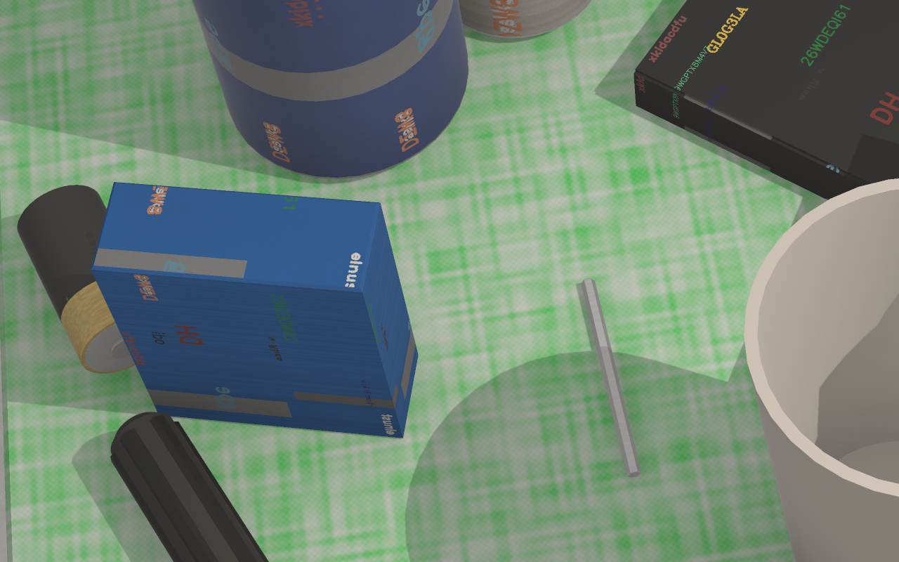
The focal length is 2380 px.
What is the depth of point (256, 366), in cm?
63.4
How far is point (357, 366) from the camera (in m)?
0.625
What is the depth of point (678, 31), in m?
0.697
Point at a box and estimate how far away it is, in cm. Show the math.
Position in the image: (259, 307)
Edge pixels: (102, 294), (409, 322)
Apparent size = sqrt((409 - 102)**2 + (322 - 294)**2) = 308 px
Actual size ~ 8.6 cm
Distance = focal length * actual size / apparent size = 2380 * 8.6 / 308 = 66.5 cm
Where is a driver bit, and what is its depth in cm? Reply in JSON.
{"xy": [611, 378], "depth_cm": 65.8}
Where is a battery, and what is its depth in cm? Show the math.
Position in the image: (67, 275)
Edge pixels: (48, 192), (132, 366)
Apparent size = sqrt((132 - 48)**2 + (366 - 192)**2) = 193 px
Actual size ~ 5.6 cm
Distance = focal length * actual size / apparent size = 2380 * 5.6 / 193 = 69.1 cm
